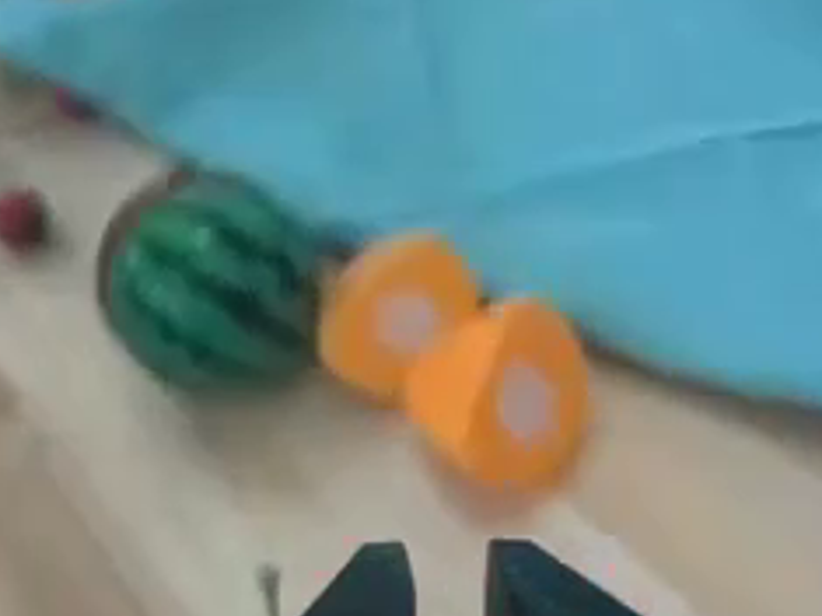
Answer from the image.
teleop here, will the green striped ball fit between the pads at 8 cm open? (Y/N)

Y.

